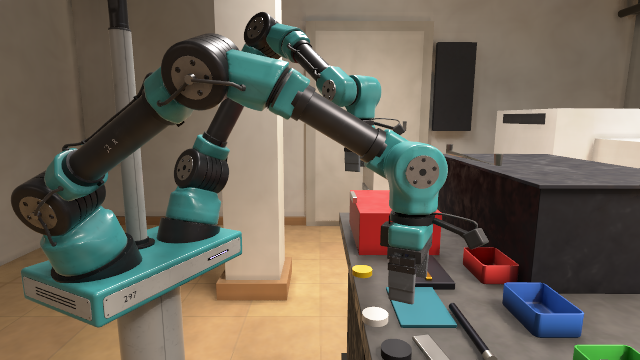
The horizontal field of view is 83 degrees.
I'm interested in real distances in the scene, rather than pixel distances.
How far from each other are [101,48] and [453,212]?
13.163 ft

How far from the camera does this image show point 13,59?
305.3 centimetres

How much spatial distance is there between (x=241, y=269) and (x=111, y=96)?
8.882ft

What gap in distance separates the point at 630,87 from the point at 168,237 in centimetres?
478.0

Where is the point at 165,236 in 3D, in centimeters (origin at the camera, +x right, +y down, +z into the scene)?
(-44.8, 16.4, 105.7)

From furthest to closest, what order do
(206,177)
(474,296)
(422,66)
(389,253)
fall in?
(422,66), (206,177), (474,296), (389,253)

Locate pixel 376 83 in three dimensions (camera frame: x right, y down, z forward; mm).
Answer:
(143, -243, 920)

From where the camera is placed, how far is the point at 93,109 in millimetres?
3918

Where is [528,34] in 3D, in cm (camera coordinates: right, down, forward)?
(217.5, -151.8, 380.5)

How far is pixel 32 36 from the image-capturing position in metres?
3.255

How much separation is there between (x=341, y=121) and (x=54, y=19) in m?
4.175

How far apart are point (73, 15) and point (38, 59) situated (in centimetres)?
73.8

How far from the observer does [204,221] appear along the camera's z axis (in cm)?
109.1

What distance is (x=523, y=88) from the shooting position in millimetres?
3897

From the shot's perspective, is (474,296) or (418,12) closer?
(474,296)

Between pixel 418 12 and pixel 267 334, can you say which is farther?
pixel 418 12

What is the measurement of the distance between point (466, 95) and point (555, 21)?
119.0cm

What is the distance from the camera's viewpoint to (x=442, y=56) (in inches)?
147.37

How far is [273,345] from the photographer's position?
1.920 m

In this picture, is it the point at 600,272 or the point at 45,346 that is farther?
the point at 45,346

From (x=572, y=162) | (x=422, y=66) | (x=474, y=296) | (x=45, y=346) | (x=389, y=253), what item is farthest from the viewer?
(x=422, y=66)

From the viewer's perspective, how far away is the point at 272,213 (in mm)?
2346

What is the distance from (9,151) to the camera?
301.5 cm
